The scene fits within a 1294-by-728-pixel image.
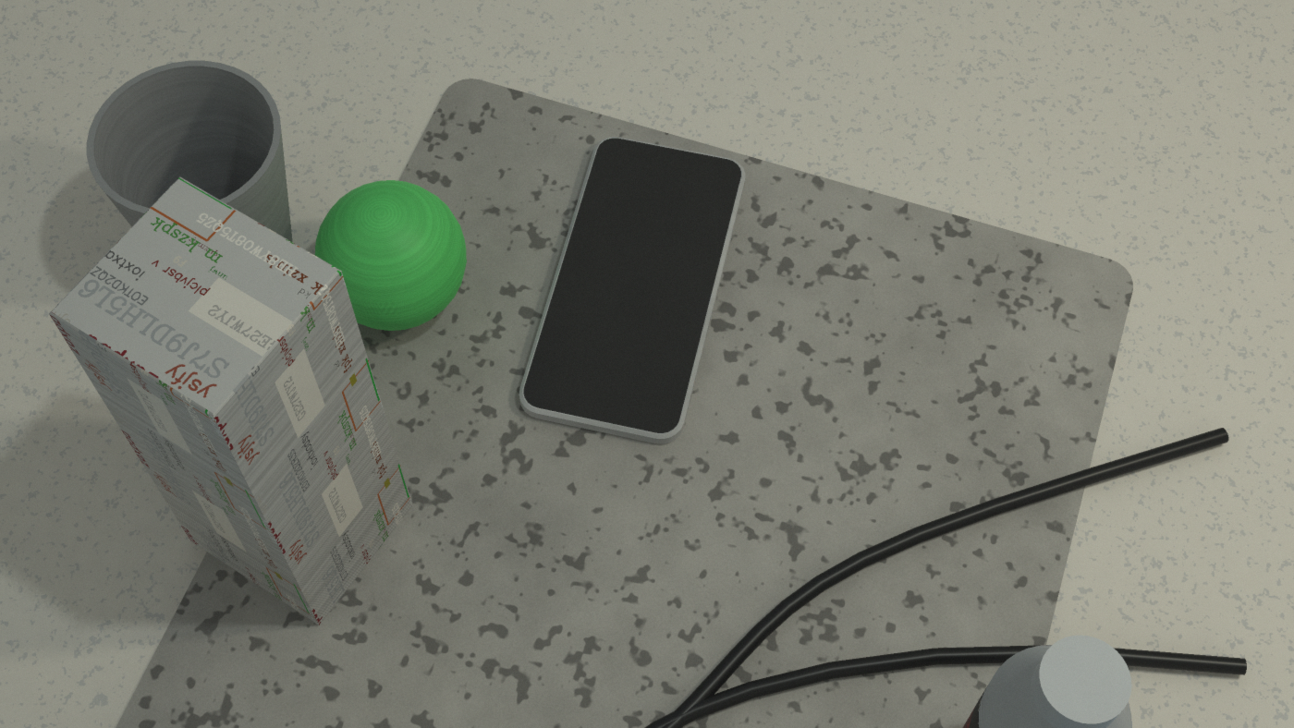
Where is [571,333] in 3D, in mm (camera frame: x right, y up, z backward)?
(-34, 14, -741)

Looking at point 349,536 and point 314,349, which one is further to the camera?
point 349,536

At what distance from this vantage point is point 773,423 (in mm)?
728

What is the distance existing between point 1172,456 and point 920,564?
12.3 cm

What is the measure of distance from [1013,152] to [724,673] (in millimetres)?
303

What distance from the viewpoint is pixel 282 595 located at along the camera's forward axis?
677 mm

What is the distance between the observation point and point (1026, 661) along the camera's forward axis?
1.862 ft

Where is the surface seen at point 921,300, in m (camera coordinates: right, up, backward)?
(0.127, 0.029, -0.759)

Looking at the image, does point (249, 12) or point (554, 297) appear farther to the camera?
point (249, 12)

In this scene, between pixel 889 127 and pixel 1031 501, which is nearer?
pixel 1031 501

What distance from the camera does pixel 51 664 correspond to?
67.6 cm

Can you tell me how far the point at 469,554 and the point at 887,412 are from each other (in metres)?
0.20

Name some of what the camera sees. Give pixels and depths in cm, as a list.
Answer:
- cup [192, 141]: 74.2 cm
- phone [634, 291]: 75.1 cm

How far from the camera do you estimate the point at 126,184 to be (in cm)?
71.7

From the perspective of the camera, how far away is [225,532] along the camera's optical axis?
644 millimetres

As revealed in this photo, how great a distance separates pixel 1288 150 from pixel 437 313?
421mm

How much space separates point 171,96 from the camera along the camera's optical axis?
71.8 cm

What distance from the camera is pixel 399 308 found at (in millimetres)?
709
